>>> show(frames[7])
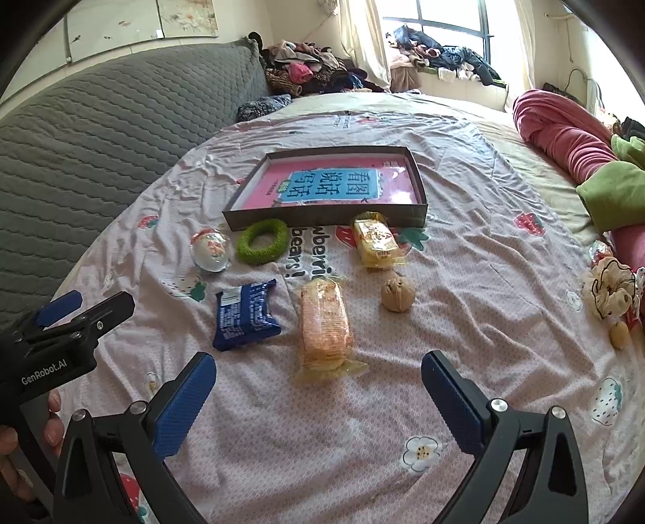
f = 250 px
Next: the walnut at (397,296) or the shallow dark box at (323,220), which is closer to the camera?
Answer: I'd say the walnut.
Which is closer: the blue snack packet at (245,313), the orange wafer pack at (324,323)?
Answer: That's the orange wafer pack.
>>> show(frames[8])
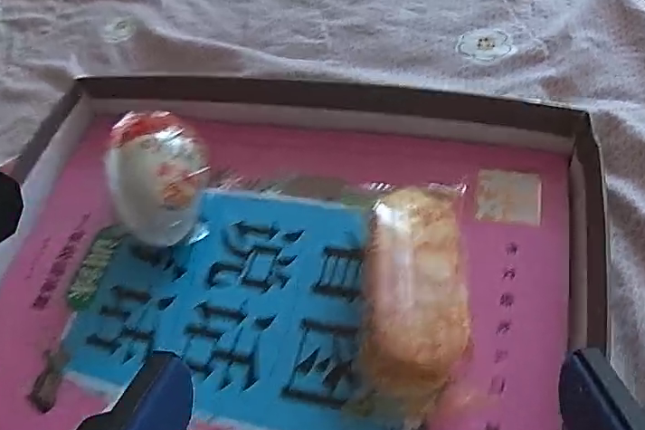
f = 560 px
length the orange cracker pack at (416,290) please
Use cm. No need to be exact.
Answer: I'd say 10 cm.
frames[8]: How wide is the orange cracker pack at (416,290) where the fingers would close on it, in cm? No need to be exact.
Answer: 4 cm
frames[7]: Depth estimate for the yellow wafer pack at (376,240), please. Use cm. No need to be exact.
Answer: 27 cm.
